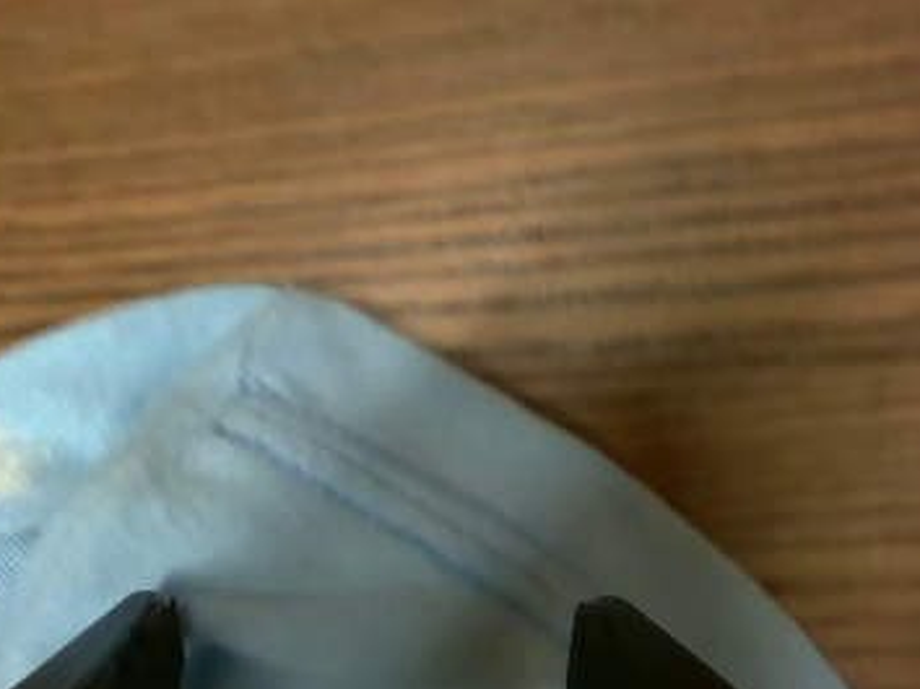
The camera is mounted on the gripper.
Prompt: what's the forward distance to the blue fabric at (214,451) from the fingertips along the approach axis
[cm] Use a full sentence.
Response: The approach depth from the fingertips to the blue fabric is about 2.9 centimetres.

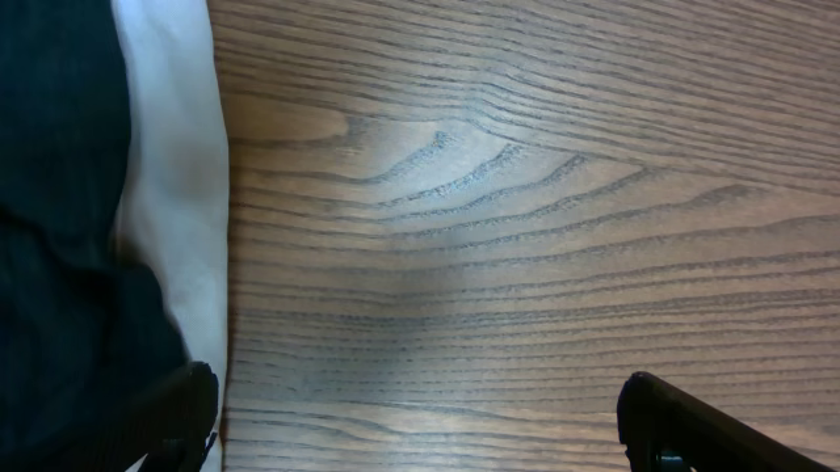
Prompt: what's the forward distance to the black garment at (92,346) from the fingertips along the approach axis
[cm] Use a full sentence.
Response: The approach depth from the fingertips to the black garment at (92,346) is about 3.4 centimetres.

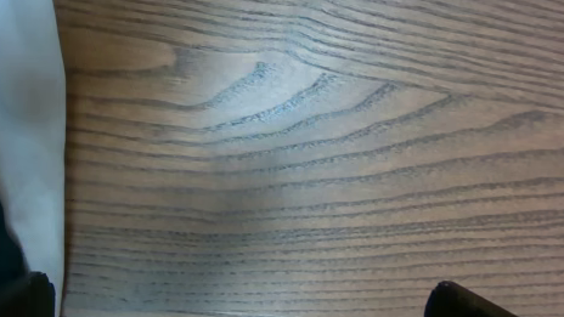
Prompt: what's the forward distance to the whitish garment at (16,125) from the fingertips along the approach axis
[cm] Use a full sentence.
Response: The approach depth from the fingertips to the whitish garment is about 6.1 centimetres.

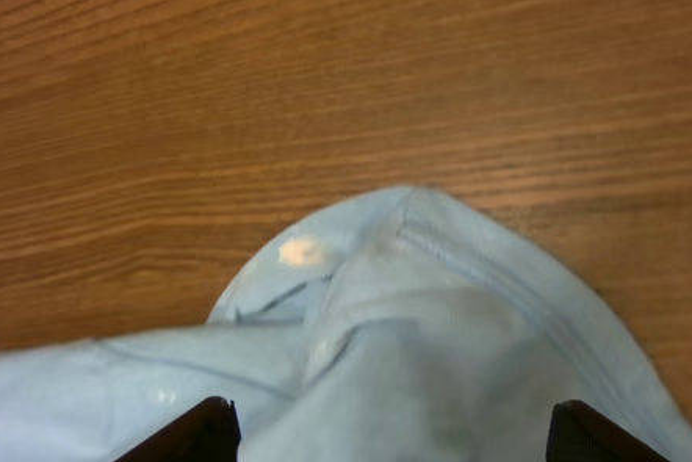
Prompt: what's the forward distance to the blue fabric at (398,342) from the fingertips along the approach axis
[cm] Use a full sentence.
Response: The approach depth from the fingertips to the blue fabric is about 7.9 centimetres.

